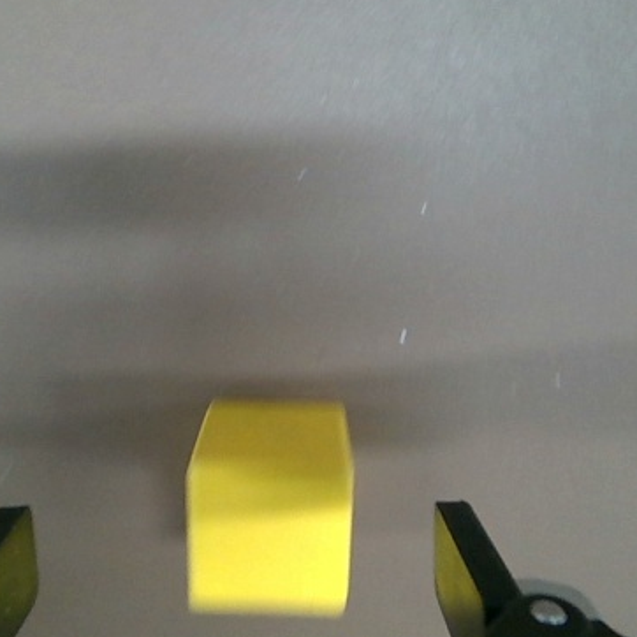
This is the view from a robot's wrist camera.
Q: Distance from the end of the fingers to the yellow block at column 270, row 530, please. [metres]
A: 0.047 meters
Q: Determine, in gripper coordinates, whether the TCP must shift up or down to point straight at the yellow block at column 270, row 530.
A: down
